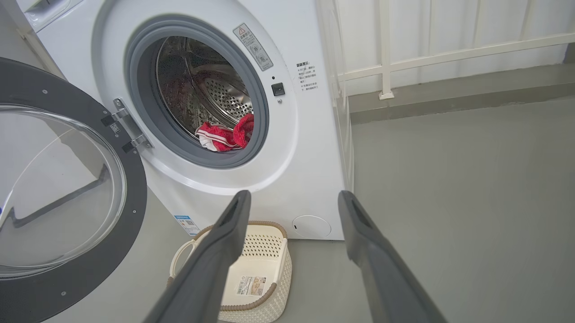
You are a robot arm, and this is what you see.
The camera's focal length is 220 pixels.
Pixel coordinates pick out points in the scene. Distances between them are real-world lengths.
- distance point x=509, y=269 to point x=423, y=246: 16.4 centimetres
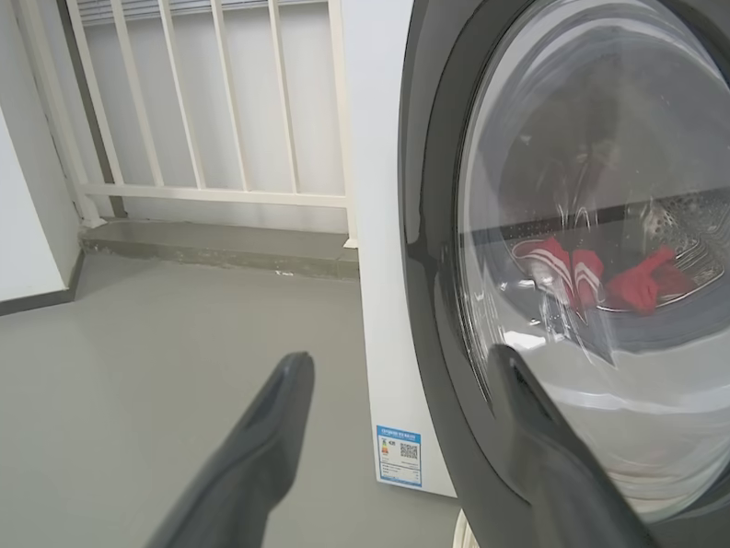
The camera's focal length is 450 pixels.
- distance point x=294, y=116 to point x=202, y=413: 76.0 centimetres
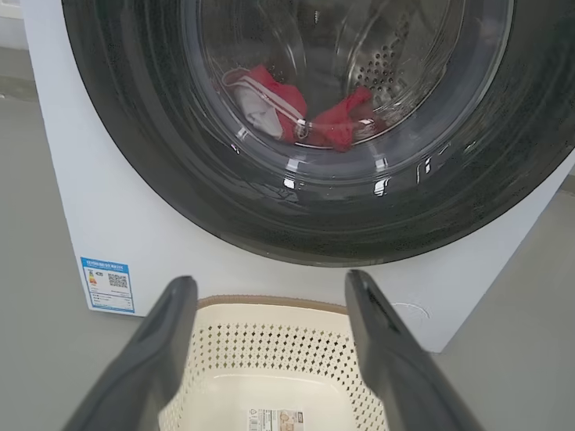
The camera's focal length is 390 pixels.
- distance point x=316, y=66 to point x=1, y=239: 63.0 centimetres
